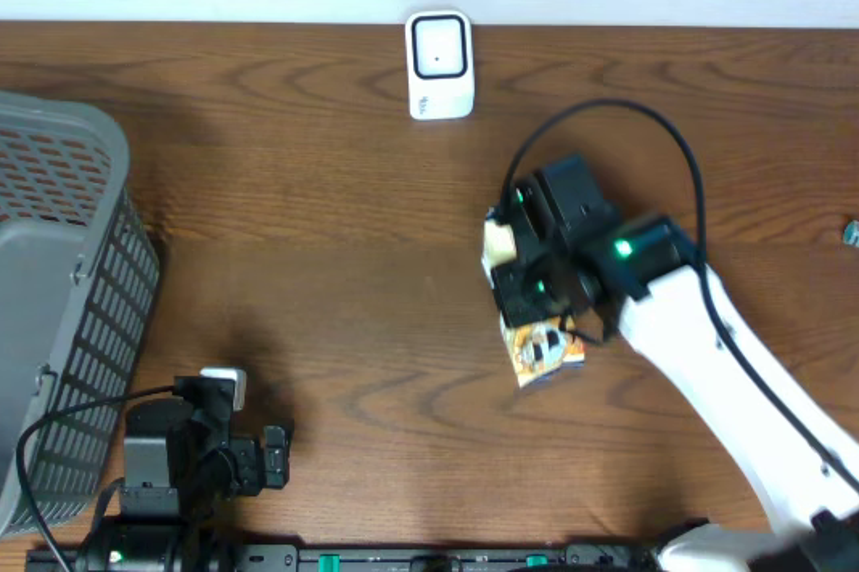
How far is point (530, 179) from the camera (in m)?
0.603
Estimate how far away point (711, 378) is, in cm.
46.5
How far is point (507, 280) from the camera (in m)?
0.692
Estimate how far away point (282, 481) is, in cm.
75.2
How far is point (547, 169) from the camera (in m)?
0.579
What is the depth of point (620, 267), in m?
0.512
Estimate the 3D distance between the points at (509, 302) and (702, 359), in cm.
23.9
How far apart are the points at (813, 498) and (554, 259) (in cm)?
28.0
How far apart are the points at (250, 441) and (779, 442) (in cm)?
47.4
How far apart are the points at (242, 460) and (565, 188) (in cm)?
41.1
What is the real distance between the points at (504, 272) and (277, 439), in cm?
28.5
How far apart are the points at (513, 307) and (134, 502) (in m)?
0.375
